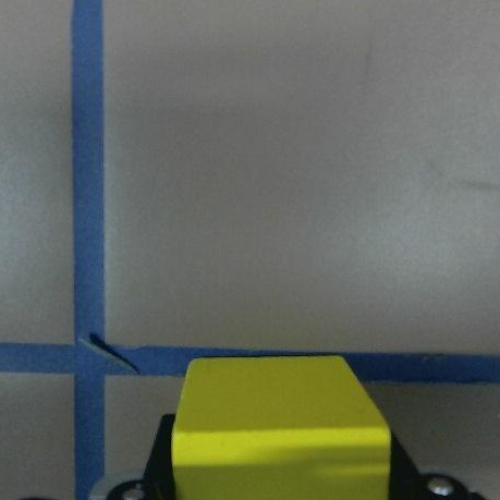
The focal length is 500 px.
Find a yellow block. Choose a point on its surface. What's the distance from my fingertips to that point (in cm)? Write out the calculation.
Where the fingertips would meet: at (269, 439), depth: about 16.0 cm
Yellow block: at (282, 437), depth: about 13.1 cm
Ahead = object depth - fingertip depth = 13.1 - 16.0 = -2.9 cm
Right of the fingertips: about 0.1 cm
Down from the fingertips: about -1.1 cm
Straight-line distance = sqrt(ahead^2 + right^2 + down^2) = sqrt((-2.9)^2 + 0.1^2 + (-1.1)^2) = 3.1 cm
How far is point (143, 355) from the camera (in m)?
0.177
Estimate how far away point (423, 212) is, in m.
0.172
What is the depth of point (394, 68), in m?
0.167
